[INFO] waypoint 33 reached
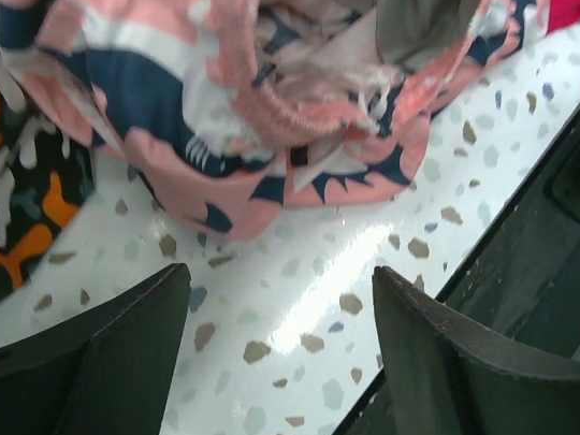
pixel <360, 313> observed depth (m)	0.315
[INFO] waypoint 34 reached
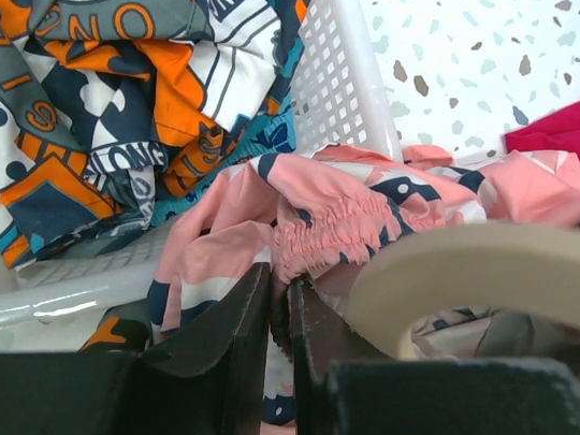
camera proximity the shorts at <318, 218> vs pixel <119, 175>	shorts at <318, 218>
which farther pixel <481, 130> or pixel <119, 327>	pixel <481, 130>
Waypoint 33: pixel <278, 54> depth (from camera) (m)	0.307
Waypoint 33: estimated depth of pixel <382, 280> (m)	0.131
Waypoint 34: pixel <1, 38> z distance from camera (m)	0.211
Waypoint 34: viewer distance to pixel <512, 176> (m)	0.237
